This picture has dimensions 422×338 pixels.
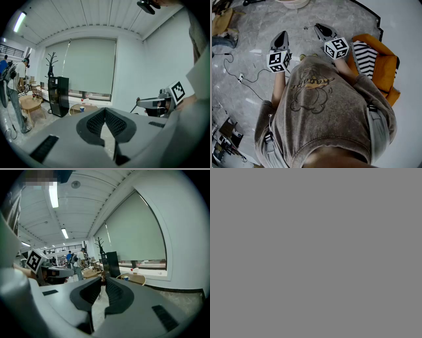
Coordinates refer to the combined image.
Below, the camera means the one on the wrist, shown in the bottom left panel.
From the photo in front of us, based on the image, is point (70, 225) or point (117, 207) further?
point (70, 225)

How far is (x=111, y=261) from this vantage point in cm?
152.7

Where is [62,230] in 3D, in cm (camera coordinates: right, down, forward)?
(-220.4, -112.6, 198.7)

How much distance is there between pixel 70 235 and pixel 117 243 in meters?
3.676

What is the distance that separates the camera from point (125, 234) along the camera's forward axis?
150.7 cm

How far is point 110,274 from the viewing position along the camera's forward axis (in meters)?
1.493

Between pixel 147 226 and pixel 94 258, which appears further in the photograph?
pixel 94 258

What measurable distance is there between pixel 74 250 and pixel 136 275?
246.02 inches

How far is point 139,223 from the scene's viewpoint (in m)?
1.040

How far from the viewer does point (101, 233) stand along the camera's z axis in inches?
110.54

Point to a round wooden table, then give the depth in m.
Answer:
(138,279), 0.828 m

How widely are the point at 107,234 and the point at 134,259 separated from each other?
1.654 metres

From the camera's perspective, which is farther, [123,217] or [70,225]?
[70,225]

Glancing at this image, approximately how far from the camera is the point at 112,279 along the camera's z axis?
96 mm

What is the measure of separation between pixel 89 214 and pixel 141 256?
9.014ft

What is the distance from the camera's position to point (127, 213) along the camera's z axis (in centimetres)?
124.5

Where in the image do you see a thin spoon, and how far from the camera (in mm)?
(103, 276), 103 mm

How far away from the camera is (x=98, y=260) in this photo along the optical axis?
147.55 inches

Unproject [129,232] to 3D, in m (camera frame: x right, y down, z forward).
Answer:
(0.766, -0.607, 1.350)

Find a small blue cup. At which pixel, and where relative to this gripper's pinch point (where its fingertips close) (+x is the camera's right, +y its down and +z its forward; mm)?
(126, 278), offset (412, 421, 705)
